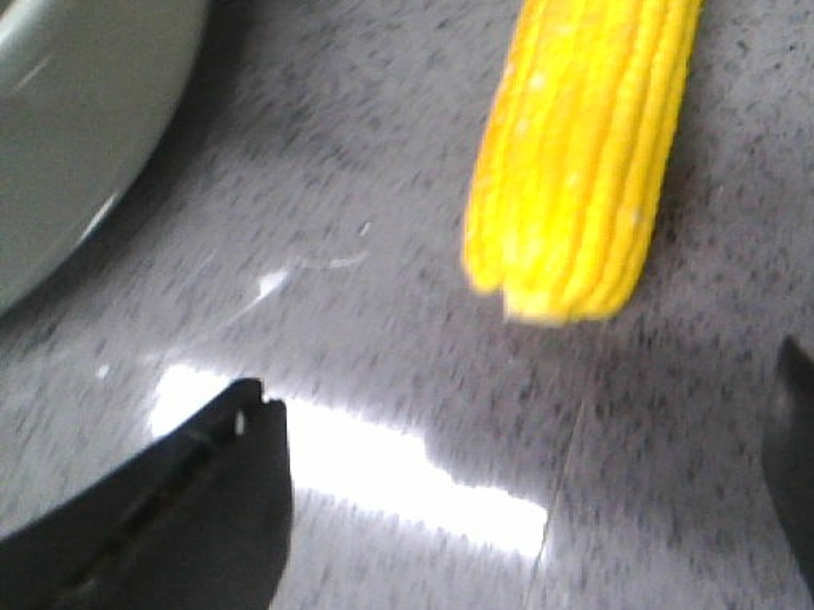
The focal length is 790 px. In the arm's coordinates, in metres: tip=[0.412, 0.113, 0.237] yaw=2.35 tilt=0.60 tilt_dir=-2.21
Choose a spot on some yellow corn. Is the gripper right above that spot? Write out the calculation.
Yellow corn: at (579, 136)
Where the gripper would land: (569, 416)
Gap right in the image ≈ 0.008 m
Gap up in the image ≈ 0.071 m
Image right, in the arm's axes = (cos(yaw), sin(yaw)) = (cos(2.35), sin(2.35)) = (-0.703, 0.711)
Image up, in the arm's axes = (-sin(yaw), cos(yaw)) = (-0.711, -0.703)
Move = gap right × image right + gap up × image up = 0.008 × (-0.703, 0.711) + 0.071 × (-0.711, -0.703) = (-0.056, -0.044) m
Target = tip + move = (0.412, 0.113) + (-0.056, -0.044) = (0.356, 0.069) m
Distance to move = √((-0.056)² + (-0.044)²) = 0.071 m
Lined up (within 0.02 m)? 0.071 ≥ 0.02, so no
